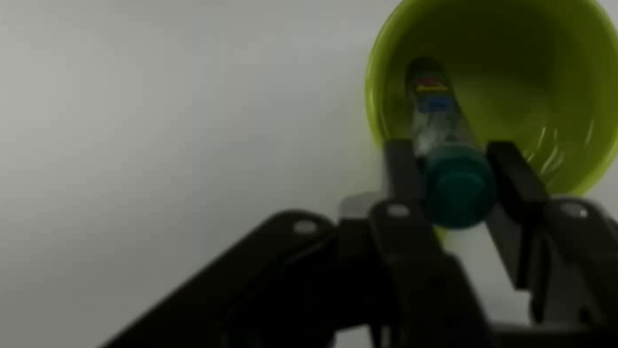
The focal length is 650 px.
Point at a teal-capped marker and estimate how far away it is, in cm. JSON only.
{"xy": [460, 195], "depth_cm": 15.1}
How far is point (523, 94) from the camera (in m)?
0.273
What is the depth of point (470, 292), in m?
0.096
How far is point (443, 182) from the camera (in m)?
0.150
